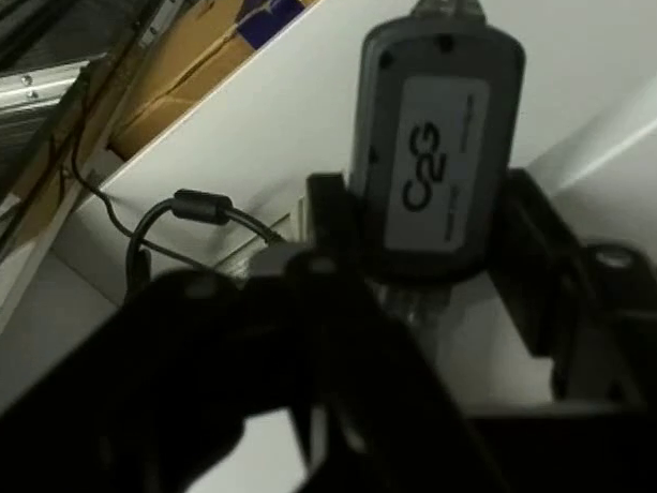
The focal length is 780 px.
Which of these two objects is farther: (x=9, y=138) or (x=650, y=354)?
(x=9, y=138)

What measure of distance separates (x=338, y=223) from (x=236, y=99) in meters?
0.34

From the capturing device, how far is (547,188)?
16.8 cm

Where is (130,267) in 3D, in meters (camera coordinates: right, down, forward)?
(-0.115, 0.012, 0.452)

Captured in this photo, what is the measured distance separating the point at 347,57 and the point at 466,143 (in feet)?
1.07

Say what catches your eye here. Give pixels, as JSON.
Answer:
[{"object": "cable", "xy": [442, 150]}]

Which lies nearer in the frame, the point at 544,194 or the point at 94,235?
the point at 544,194

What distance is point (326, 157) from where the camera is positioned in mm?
498

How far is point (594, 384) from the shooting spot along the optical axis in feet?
0.38

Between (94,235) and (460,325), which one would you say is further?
(94,235)

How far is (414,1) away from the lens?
45.2 centimetres

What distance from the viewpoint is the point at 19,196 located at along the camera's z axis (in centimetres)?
46.0

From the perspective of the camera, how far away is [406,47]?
5.83 inches

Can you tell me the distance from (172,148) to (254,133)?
0.177 feet

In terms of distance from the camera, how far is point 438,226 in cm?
16.4

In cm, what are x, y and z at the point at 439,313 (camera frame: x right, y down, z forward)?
(2.5, 1.5, 17.5)

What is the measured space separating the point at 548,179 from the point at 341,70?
32.0 centimetres

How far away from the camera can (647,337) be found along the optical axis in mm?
104
